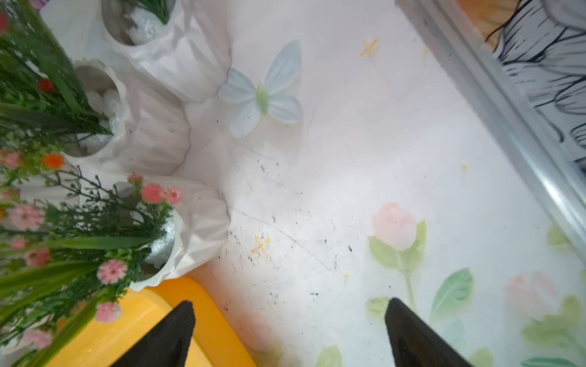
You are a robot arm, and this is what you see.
the point at (497, 313) depth (from camera) (inches)	8.0
sensor-to-point at (327, 285) distance (inches)	8.8
the point at (457, 339) distance to camera (inches)	8.2
the point at (368, 259) distance from viewpoint (inches)	8.7
the point at (425, 178) distance to camera (inches)	8.5
